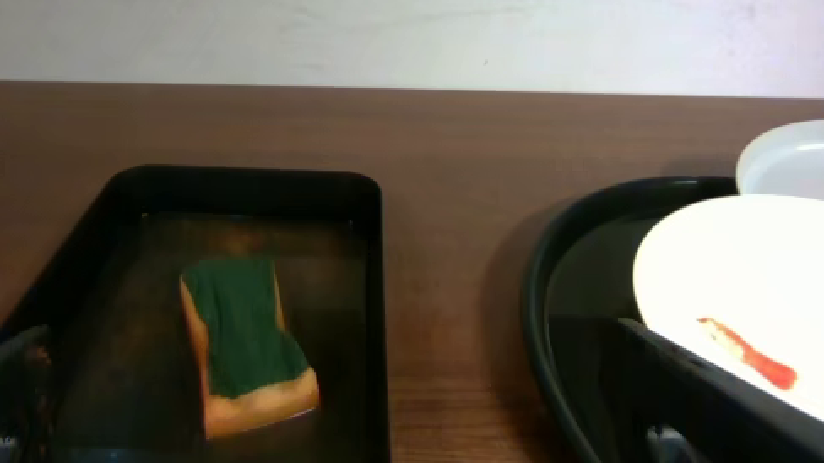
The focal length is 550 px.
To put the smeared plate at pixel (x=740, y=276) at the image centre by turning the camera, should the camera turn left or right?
Right.
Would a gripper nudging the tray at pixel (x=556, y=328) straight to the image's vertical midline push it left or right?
Left.
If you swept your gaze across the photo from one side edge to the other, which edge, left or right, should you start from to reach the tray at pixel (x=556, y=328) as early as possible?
Right.
